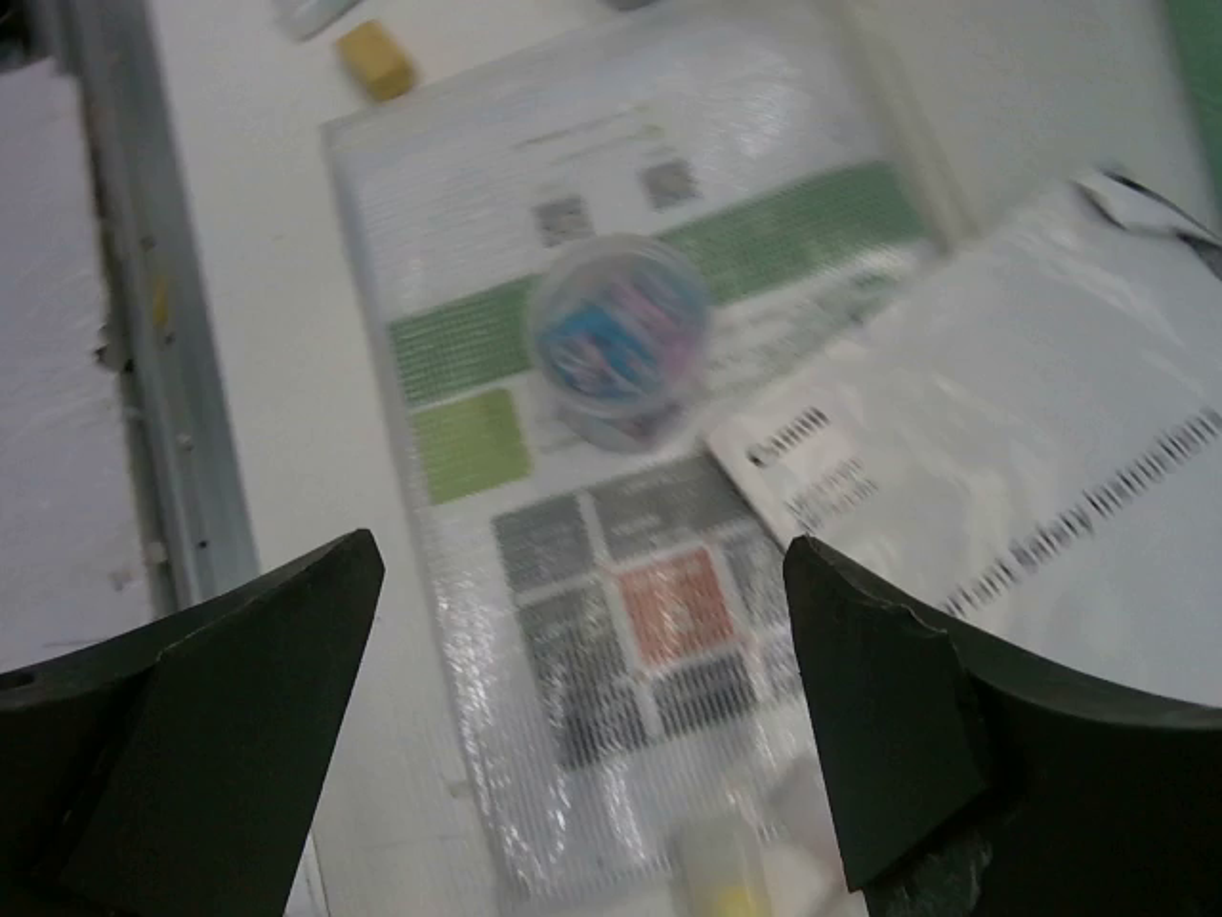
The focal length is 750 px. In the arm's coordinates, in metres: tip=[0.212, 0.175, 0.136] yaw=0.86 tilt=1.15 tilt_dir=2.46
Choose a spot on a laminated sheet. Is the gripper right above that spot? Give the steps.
Laminated sheet: at (575, 633)
Where the gripper would land: (616, 603)
Offset right in the picture ≈ -0.014 m
Offset up in the picture ≈ -0.010 m
Picture right, in the arm's axes = (cos(yaw), sin(yaw)) = (cos(0.86), sin(0.86)) = (0.652, 0.758)
Picture up, in the arm's axes = (-sin(yaw), cos(yaw)) = (-0.758, 0.652)
Move = offset right * picture right + offset up * picture up = -0.014 * (0.652, 0.758) + (-0.010) * (-0.758, 0.652) = (-0.002, -0.017) m
New position = tip + move = (0.212, 0.175) + (-0.002, -0.017) = (0.210, 0.158) m
Distance to move = sqrt((-0.002)^2 + (-0.017)^2) = 0.017 m
Lined up (within 0.02 m)? 0.017 < 0.02, so yes
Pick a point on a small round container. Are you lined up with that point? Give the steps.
Small round container: at (615, 342)
Where the gripper would land: (616, 603)
Offset right in the picture ≈ 0.000 m
Offset up in the picture ≈ 0.099 m
Picture right, in the arm's axes = (cos(yaw), sin(yaw)) = (cos(0.86), sin(0.86)) = (0.652, 0.758)
Picture up, in the arm's axes = (-sin(yaw), cos(yaw)) = (-0.758, 0.652)
Move = offset right * picture right + offset up * picture up = 0.000 * (0.652, 0.758) + 0.099 * (-0.758, 0.652) = (-0.075, 0.065) m
New position = tip + move = (0.212, 0.175) + (-0.075, 0.065) = (0.137, 0.240) m
Distance to move = sqrt((-0.075)^2 + 0.065^2) = 0.099 m
Lined up (within 0.02 m)? 0.099 >= 0.02, so no
